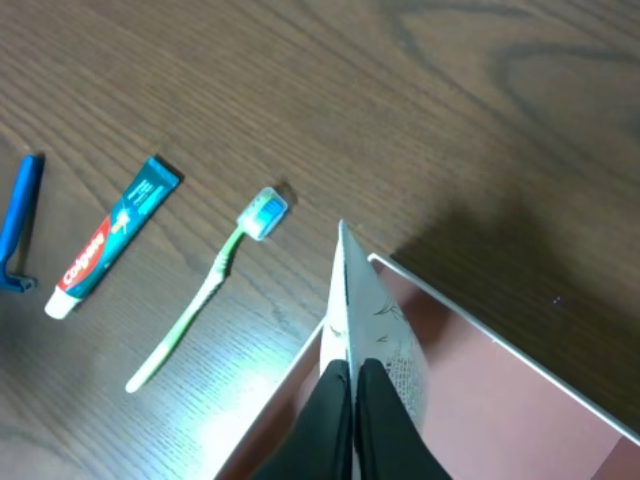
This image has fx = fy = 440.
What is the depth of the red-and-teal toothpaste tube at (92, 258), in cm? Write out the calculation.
Physical size ~ 14.5 cm
Edge pixels: (49, 313), (166, 167)
Size in the image = sqrt((166 - 49)**2 + (313 - 167)**2) = 187 px
Depth = focal length * physical size / size in the image = 440 * 14.5 / 187 = 34.1 cm
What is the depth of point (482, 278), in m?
0.30
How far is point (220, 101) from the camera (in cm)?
34.7
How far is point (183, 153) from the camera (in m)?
0.35
